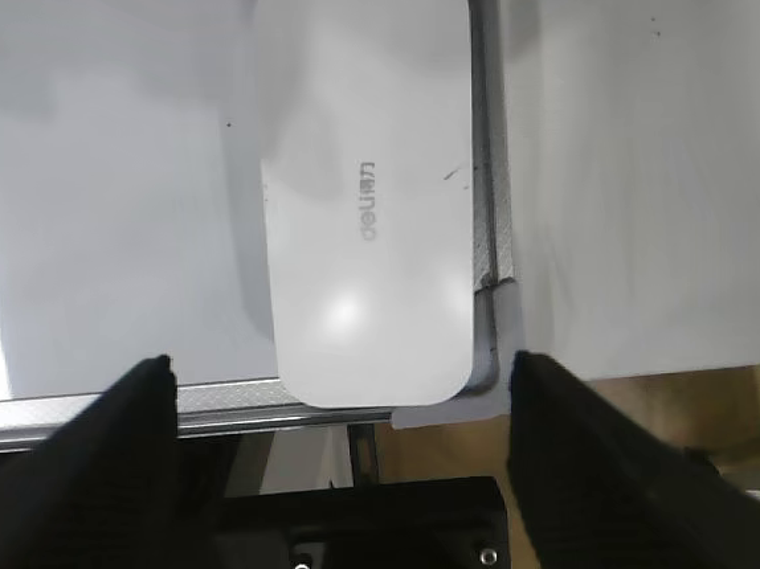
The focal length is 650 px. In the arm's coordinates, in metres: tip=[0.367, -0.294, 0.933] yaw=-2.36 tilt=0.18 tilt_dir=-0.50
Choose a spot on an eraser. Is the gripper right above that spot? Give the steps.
Eraser: at (364, 187)
Spot straight below the gripper: (348, 276)
Gap right in the image ≈ 0.005 m
Gap up in the image ≈ 0.028 m
Image right, in the arm's axes = (cos(yaw), sin(yaw)) = (cos(-2.36), sin(-2.36)) = (-0.710, -0.704)
Image up, in the arm's axes = (-sin(yaw), cos(yaw)) = (0.704, -0.710)
Move = gap right × image right + gap up × image up = 0.005 × (-0.710, -0.704) + 0.028 × (0.704, -0.710) = (0.016, -0.023) m
Target = tip + move = (0.367, -0.294) + (0.016, -0.023) = (0.383, -0.317) m
Length of the move = √(0.016² + (-0.023)²) = 0.028 m
Lined up (within 0.02 m)? 0.028 ≥ 0.02, so no
